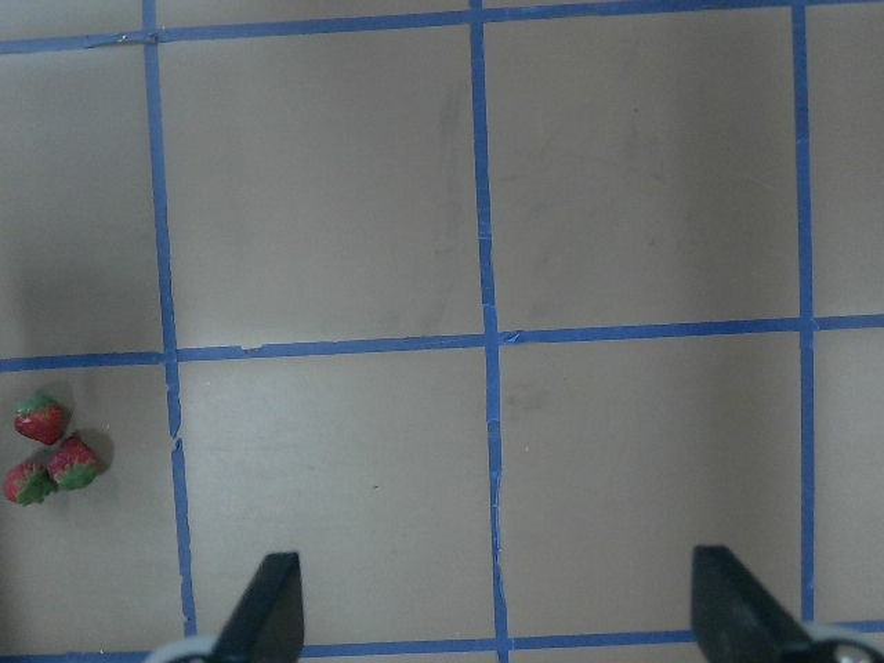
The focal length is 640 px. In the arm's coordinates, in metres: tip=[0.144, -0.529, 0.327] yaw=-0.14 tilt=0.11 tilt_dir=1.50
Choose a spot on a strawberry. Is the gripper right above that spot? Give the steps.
Strawberry: pixel (42, 420)
Where the gripper would land: (468, 409)
Gap right in the image ≈ -0.311 m
Gap up in the image ≈ 0.002 m
Image right, in the arm's axes = (cos(yaw), sin(yaw)) = (cos(-0.14), sin(-0.14)) = (0.990, -0.140)
Image up, in the arm's axes = (-sin(yaw), cos(yaw)) = (0.140, 0.990)
Move = gap right × image right + gap up × image up = -0.311 × (0.990, -0.140) + 0.002 × (0.140, 0.990) = (-0.308, 0.046) m
Target = tip + move = (0.144, -0.529) + (-0.308, 0.046) = (-0.164, -0.483) m
Distance to move = √((-0.308)² + 0.046²) = 0.311 m
Lined up (within 0.02 m)? 0.311 ≥ 0.02, so no
